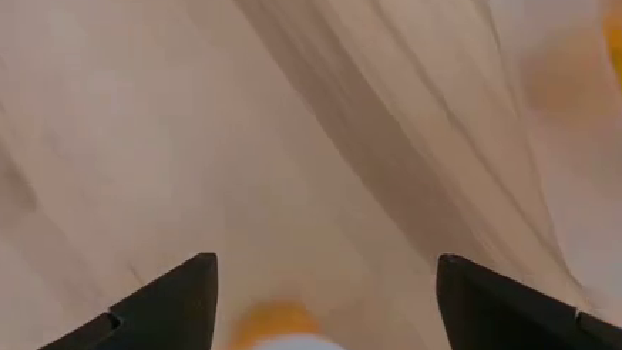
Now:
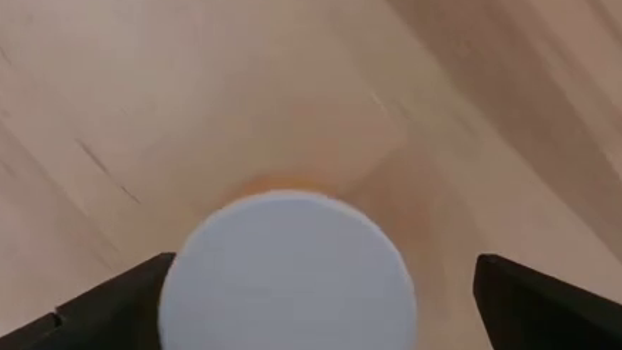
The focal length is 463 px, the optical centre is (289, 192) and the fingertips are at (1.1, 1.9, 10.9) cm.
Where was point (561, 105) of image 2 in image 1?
[484, 257]
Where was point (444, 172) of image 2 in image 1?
[402, 303]
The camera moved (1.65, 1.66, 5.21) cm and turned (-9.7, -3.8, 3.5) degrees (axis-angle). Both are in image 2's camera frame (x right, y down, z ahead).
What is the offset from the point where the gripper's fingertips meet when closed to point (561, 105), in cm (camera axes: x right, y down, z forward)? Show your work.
Match in image 1: (484, 257)
Lens distortion: small
Corrected for the turn = (484, 257) rotated by (9.7, 3.8, -3.5) degrees = (521, 166)
Parallax in y = 166 - 105 = 61 px
Pixels from centre = 166 - 192 = -26 px
Depth = (focal length * move down - pixels from centre * move ahead) / parallax = (463 * 1.66 - (-26) * 5.21) / 61 = (768.58 - (-135.46)) / 61 = 904.04 / 61 = 14.8 cm
Right of the camera = (x - centre x) * depth / focal length = (561 - 289) * 14.8 / 463 = 8.7 cm
Down from the camera = (y - centre y) * depth / focal length = (105 - 192) * 14.8 / 463 = -2.8 cm
From the fingertips = (right, down, depth) - fingertips = (8.7, -2.8, 14.8) - (1.1, 1.9, 10.9) = (7.6, -4.7, 3.9) cm
Would the fingertips close on that exact spot? no
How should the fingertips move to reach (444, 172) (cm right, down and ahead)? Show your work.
Match in image 1: (402, 303)
Lens distortion: small
Corrected for the turn = (402, 303) rotated by (9.7, 3.8, -3.5) degrees = (436, 216)
Parallax in y = 216 - 172 = 44 px
Pixels from centre = 216 - 192 = 24 px
Depth = (focal length * move down - pixels from centre * move ahead) / parallax = (463 * 1.66 - 24 * 5.21) / 44 = (768.58 - 125.04) / 44 = 643.54 / 44 = 14.6 cm
Right of the camera = (x - centre x) * depth / focal length = (444 - 289) * 14.6 / 463 = 4.9 cm
Down from the camera = (y - centre y) * depth / focal length = (172 - 192) * 14.6 / 463 = -0.6 cm
From the fingertips = (right, down, depth) - fingertips = (4.9, -0.6, 14.6) - (1.1, 1.9, 10.9) = (3.8, -2.5, 3.7) cm
Would the fingertips close on that exact spot? no
